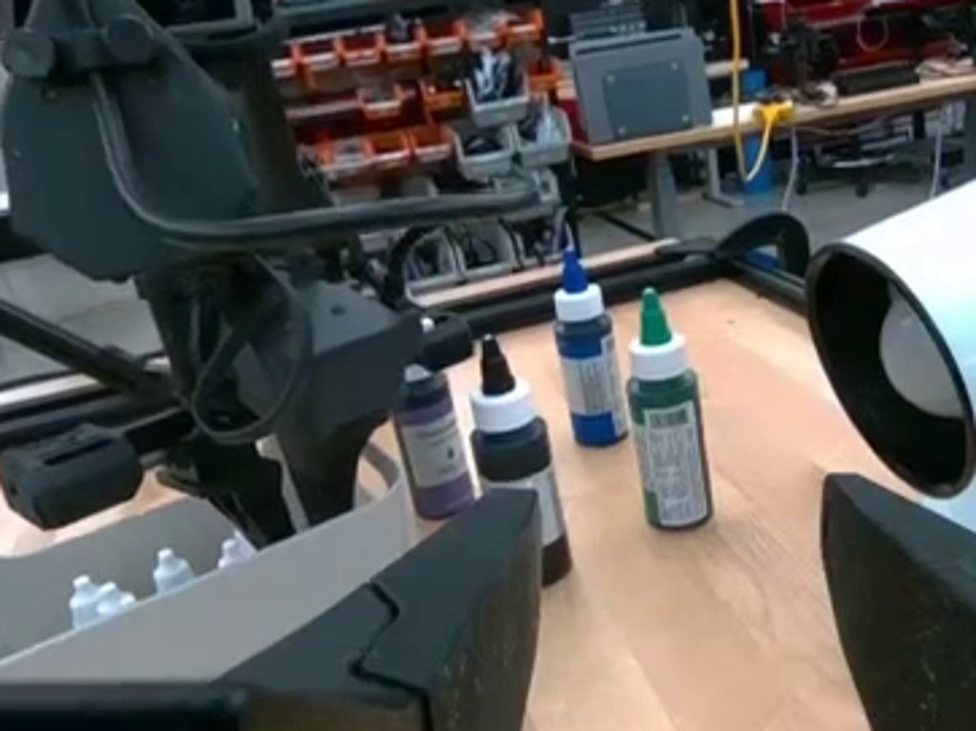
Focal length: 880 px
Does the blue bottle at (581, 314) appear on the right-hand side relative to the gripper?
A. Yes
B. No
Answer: B.
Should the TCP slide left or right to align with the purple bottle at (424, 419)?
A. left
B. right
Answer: A.
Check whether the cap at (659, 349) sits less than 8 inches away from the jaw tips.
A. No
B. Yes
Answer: A.
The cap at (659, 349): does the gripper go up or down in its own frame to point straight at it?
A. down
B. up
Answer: A.
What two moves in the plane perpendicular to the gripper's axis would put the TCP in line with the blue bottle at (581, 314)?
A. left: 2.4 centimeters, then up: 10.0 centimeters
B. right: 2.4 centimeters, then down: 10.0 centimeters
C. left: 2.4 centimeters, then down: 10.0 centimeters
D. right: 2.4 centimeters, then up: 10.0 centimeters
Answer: C.
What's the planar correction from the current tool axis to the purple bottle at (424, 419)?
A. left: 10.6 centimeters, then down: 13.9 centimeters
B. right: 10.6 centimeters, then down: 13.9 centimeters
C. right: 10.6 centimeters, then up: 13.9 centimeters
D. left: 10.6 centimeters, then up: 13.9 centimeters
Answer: A.
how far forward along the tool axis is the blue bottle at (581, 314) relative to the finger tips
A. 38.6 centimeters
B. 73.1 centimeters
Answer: A.
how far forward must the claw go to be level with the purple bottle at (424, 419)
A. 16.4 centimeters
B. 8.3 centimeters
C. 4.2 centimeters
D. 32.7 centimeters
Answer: D.
